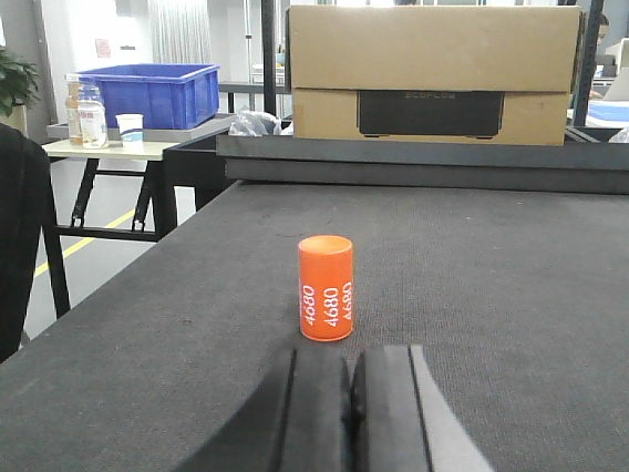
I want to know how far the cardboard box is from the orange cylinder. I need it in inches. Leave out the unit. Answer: 22.9
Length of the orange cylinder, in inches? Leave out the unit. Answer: 3.5
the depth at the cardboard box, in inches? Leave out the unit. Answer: 35.7
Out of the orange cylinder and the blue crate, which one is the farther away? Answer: blue crate
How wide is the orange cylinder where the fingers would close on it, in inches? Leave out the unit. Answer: 1.7
